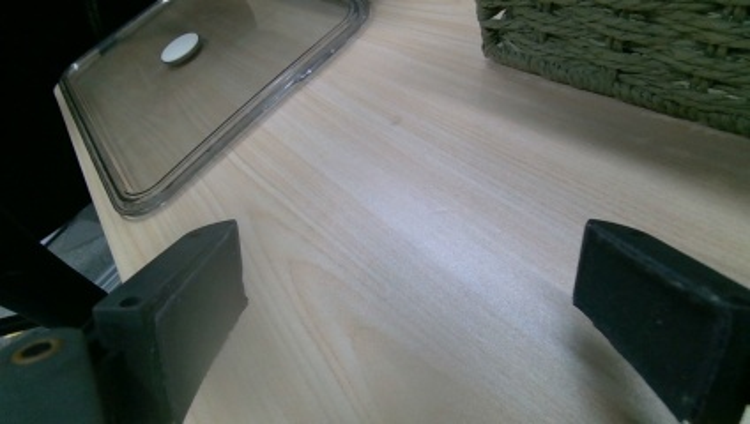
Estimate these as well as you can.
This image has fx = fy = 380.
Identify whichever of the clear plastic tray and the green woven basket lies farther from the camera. clear plastic tray
